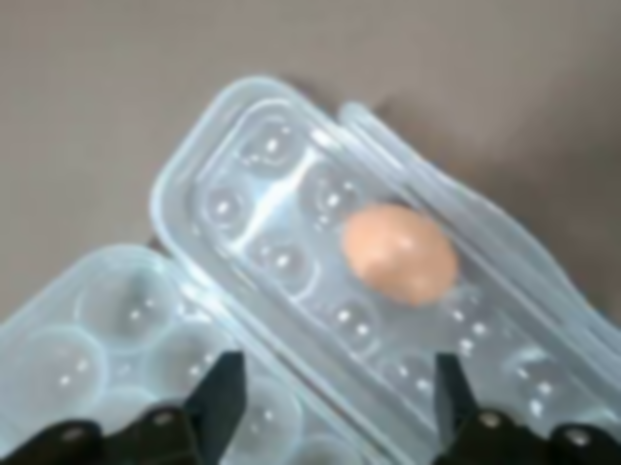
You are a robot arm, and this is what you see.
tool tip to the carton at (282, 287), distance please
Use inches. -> roughly 4.2 in
